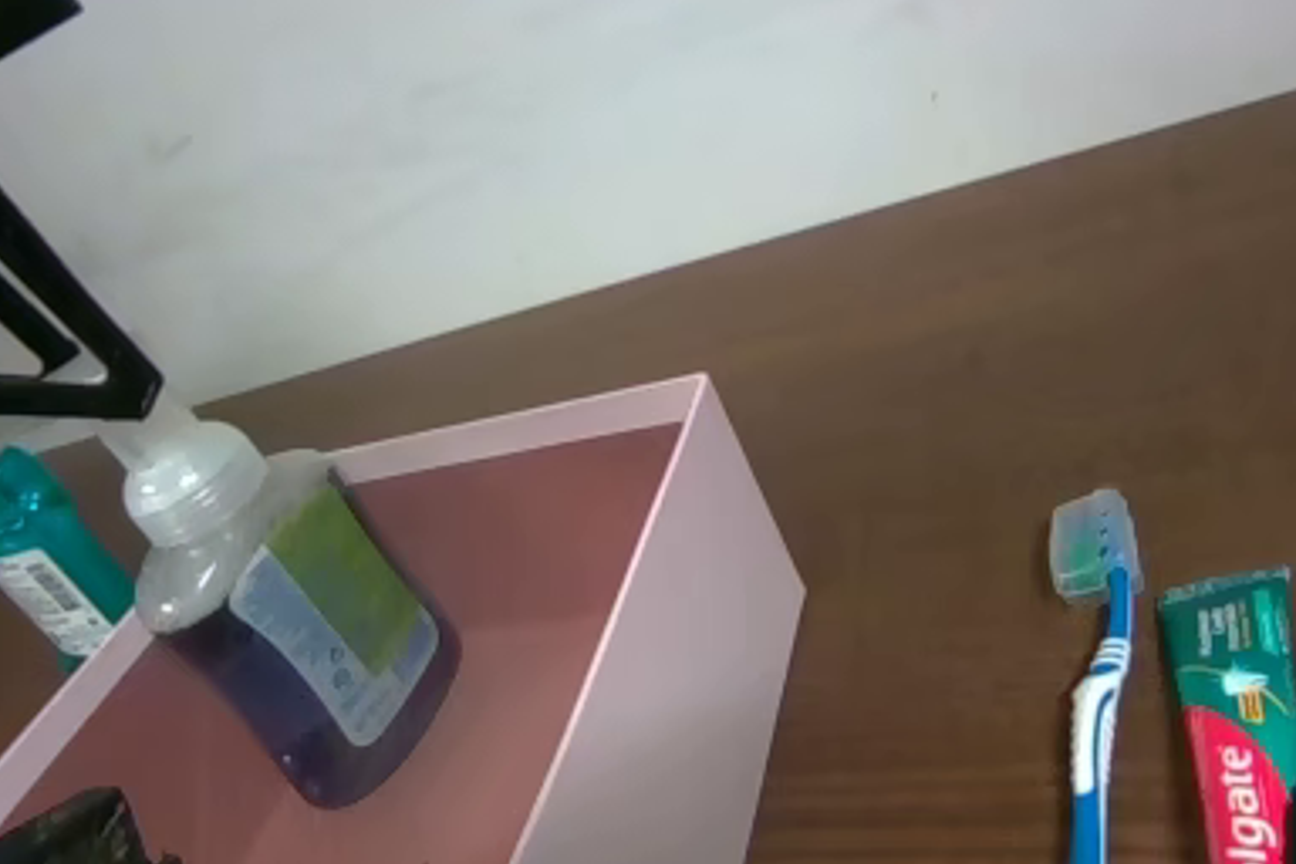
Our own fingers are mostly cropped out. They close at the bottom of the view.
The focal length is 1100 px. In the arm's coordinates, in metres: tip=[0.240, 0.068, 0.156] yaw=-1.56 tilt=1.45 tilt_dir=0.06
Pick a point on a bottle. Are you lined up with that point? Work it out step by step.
Bottle: pixel (305, 636)
Spot straight below the gripper: below the image
Error right in the image ≈ -0.169 m
Error up in the image ≈ 0.202 m
Image right, in the arm's axes = (cos(yaw), sin(yaw)) = (cos(-1.56), sin(-1.56)) = (0.011, -1.000)
Image up, in the arm's axes = (-sin(yaw), cos(yaw)) = (1.000, 0.011)
Move = error right · image right + error up · image up = -0.169 · (0.011, -1.000) + 0.202 · (1.000, 0.011) = (0.200, 0.171) m
Target = tip + move = (0.240, 0.068) + (0.200, 0.171) = (0.440, 0.239) m
Length of the move = √(0.200² + 0.171²) = 0.263 m
Lined up (within 0.02 m)? 0.263 ≥ 0.02, so no
